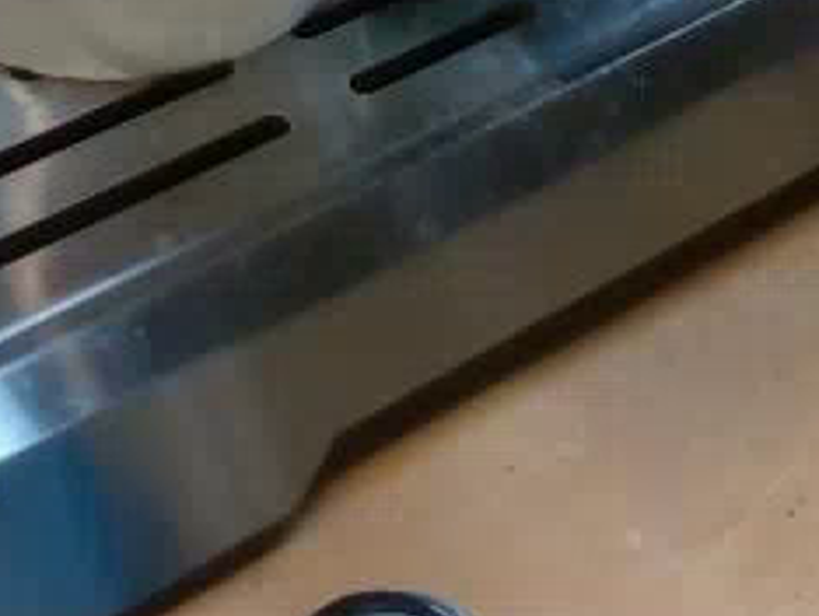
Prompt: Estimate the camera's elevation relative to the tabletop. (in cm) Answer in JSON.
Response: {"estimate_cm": 27.6}

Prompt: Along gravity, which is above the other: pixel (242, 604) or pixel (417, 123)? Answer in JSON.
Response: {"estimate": "pixel (417, 123)"}

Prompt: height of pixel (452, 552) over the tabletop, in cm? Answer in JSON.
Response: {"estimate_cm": 0.0}

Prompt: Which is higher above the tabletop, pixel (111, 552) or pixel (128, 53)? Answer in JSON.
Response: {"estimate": "pixel (128, 53)"}

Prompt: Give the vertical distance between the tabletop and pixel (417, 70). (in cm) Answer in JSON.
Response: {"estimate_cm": 5.5}

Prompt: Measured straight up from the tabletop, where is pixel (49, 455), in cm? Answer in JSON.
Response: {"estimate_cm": 4.9}

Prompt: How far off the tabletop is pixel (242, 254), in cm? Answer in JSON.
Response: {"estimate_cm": 5.4}

